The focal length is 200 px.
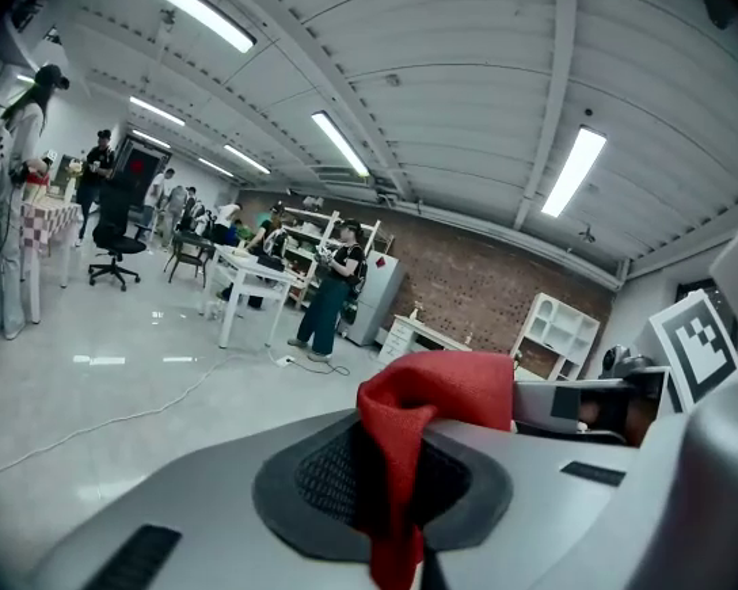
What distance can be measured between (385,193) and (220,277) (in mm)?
3239

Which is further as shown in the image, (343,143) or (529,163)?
(343,143)

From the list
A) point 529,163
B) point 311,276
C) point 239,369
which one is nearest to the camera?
point 239,369

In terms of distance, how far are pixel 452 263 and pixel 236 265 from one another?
290.7cm

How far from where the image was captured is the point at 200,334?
4.915 ft

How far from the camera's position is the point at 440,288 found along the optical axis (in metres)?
3.155

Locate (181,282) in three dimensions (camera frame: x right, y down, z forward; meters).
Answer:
(-2.590, -0.212, 2.263)

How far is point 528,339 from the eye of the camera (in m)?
2.376

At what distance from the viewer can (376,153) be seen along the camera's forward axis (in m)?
2.441

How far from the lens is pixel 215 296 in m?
2.380

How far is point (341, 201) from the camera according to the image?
14.129 ft

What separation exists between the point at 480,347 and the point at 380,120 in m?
3.294

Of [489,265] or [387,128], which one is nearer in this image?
[387,128]

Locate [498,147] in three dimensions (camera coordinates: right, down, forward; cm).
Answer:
(130.4, -153.6, 165.3)

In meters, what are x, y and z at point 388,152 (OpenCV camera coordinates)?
(0.263, -1.968, 2.531)

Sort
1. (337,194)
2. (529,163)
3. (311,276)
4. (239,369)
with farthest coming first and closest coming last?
1. (337,194)
2. (311,276)
3. (529,163)
4. (239,369)

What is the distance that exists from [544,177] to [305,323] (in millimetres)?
3025

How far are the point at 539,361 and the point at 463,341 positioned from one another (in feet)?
3.736

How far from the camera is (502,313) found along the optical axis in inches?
105.27

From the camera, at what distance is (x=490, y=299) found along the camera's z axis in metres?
2.787

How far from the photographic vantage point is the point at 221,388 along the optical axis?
42.66 inches

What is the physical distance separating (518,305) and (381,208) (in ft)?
9.660

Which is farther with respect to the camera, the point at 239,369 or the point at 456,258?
the point at 456,258
